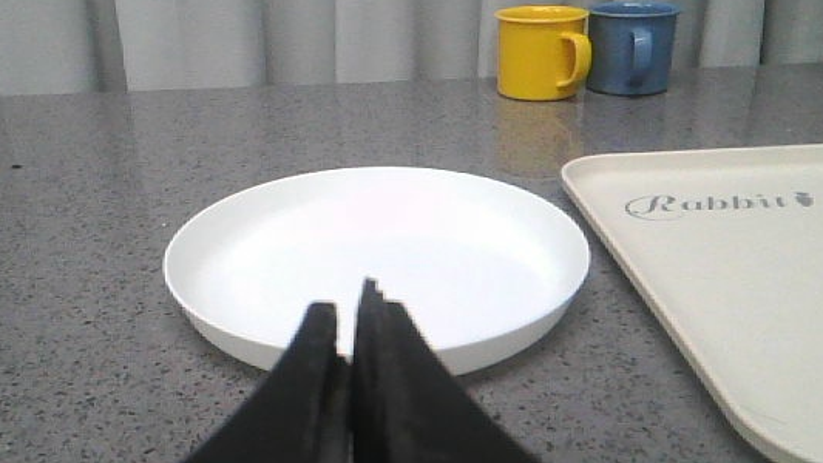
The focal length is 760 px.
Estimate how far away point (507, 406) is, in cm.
25.7
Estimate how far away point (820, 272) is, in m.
0.328
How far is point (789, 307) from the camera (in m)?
0.303
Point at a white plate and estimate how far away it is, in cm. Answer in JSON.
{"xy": [374, 255], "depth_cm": 36.9}
